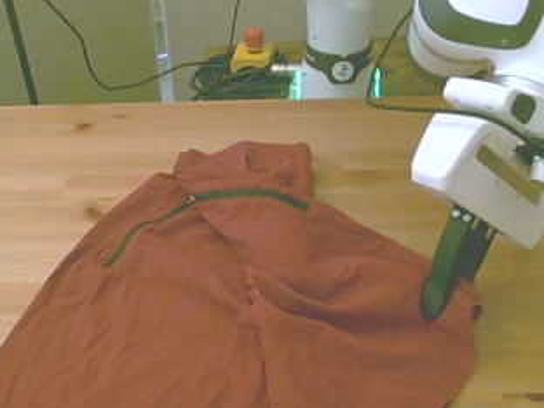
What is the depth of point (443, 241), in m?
0.618
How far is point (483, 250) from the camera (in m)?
0.629
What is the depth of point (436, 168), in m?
0.558
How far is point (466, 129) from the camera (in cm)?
55.6
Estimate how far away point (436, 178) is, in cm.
55.9
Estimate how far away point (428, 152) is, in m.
0.570
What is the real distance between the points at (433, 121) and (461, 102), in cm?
3.0
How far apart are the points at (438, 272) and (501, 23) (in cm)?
22.7
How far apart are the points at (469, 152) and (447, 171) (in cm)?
3.0
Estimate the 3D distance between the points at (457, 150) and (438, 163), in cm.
1.8
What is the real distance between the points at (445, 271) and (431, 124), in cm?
13.5
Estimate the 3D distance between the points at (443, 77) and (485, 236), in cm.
18.0
